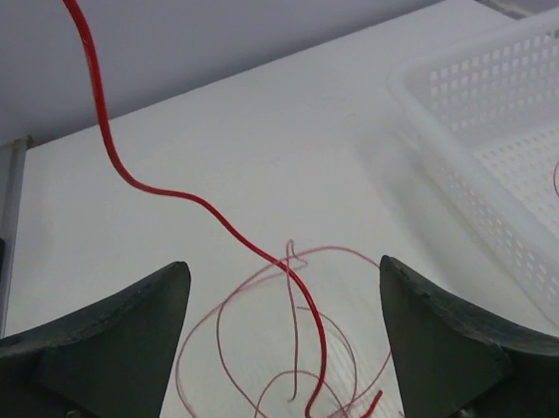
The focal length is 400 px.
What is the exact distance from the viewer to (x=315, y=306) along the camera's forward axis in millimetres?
311

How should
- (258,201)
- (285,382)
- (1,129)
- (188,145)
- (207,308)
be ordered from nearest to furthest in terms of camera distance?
(285,382), (207,308), (258,201), (188,145), (1,129)

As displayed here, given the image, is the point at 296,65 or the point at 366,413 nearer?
the point at 366,413

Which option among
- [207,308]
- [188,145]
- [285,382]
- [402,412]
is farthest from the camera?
[188,145]

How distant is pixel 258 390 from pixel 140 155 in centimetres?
32.7

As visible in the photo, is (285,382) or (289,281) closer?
(285,382)

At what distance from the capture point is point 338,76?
52.3 cm

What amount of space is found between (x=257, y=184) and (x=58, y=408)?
0.353 m

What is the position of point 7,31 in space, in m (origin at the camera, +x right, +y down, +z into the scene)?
(-0.320, -0.209, 0.478)

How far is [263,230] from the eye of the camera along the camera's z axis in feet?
1.225

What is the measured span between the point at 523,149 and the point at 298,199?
8.80 inches

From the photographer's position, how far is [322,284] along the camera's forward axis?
0.323m

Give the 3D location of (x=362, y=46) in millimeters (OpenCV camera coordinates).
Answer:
(119, -233, 562)

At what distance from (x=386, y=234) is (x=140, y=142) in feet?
1.096

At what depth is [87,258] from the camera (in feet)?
1.293

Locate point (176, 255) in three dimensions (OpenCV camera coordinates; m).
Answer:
(-0.096, 0.044, 0.374)

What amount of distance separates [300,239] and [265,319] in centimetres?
8.2

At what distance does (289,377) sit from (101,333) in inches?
8.71

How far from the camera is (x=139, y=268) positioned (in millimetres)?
373

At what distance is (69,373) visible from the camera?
0.072 meters

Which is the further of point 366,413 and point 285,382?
point 285,382

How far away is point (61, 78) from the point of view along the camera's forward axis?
53.1 centimetres

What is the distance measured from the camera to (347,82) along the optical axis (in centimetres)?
51.0
